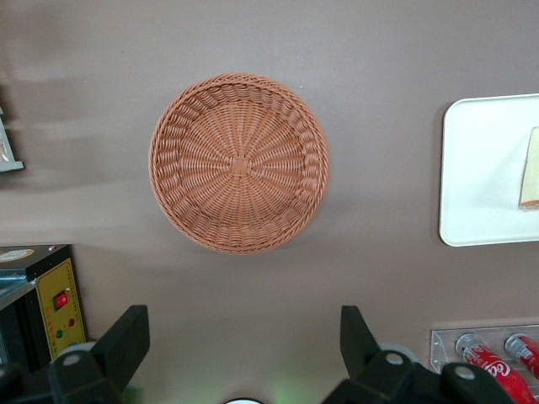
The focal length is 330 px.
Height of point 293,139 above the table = 1.7 cm.
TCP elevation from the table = 43.8 cm.
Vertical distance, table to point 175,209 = 4.6 cm.
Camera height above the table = 58.6 cm.
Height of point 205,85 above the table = 6.0 cm.
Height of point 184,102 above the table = 5.8 cm.
